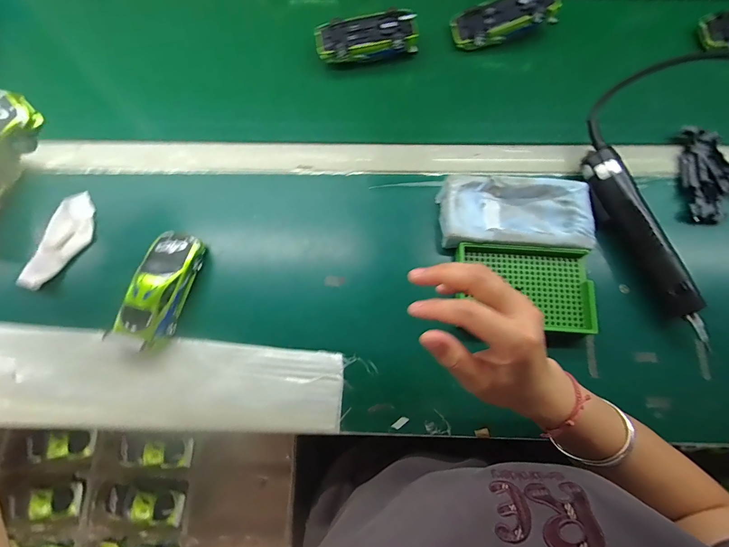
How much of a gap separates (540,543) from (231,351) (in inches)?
12.16

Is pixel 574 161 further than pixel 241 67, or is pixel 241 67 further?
pixel 241 67

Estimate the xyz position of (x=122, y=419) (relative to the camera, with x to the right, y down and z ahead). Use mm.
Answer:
(-254, 153, 365)

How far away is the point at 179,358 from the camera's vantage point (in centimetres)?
37.1

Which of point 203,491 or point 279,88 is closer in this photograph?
point 203,491

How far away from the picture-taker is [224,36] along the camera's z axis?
760mm

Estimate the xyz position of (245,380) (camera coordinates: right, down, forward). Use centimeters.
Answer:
(-12.5, 11.3, 36.6)

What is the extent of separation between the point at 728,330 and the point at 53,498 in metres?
0.89

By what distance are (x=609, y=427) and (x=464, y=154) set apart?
1.067ft

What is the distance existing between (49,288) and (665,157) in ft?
2.46

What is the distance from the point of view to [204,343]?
1.235 feet

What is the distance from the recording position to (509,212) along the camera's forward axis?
400 millimetres

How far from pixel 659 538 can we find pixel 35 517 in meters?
0.76

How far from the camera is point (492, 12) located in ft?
1.56

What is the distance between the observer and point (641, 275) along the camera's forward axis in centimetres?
37.6

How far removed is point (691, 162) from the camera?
416 mm

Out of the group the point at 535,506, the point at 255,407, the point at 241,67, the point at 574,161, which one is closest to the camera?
the point at 535,506

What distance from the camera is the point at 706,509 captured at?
0.29 meters

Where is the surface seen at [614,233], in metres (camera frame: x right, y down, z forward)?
(0.277, -0.044, 0.386)

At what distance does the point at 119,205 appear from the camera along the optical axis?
435 millimetres

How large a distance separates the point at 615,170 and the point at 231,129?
2.776 ft

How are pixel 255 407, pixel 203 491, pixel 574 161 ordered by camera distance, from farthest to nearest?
pixel 203 491
pixel 574 161
pixel 255 407

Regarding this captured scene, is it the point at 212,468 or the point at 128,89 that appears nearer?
the point at 212,468
